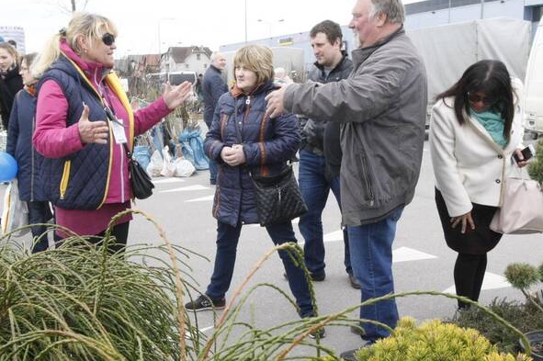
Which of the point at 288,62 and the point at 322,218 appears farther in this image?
the point at 288,62

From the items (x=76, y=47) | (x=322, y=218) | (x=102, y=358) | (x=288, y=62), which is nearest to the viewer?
(x=102, y=358)

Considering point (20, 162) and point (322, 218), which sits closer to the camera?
point (20, 162)

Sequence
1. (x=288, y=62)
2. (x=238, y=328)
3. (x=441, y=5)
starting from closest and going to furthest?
(x=238, y=328), (x=288, y=62), (x=441, y=5)

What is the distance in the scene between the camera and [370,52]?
135 inches

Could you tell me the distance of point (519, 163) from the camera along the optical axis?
3.53 meters

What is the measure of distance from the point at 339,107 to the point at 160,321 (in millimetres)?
1864

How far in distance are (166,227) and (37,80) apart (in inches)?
170

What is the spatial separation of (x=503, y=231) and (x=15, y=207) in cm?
382

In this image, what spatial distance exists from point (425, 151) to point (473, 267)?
36.6 feet

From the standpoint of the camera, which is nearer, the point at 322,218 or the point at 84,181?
the point at 84,181

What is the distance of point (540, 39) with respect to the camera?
472 inches

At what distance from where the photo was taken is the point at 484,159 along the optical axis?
3.50 meters

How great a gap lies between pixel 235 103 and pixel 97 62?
47.7 inches

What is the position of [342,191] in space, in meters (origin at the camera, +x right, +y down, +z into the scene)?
(0.39, 0.06, 3.47)

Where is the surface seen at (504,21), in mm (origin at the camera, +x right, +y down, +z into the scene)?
(5528, -3741, 15423)

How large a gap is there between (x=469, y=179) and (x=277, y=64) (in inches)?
958

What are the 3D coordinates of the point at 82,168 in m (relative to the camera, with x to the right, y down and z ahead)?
(-0.98, -0.06, 3.31)

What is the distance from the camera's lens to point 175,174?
11.7m

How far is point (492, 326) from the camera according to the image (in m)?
3.27

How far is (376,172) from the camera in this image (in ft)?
11.0

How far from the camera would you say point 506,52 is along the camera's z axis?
15.5m

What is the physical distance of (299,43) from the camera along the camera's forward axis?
157ft
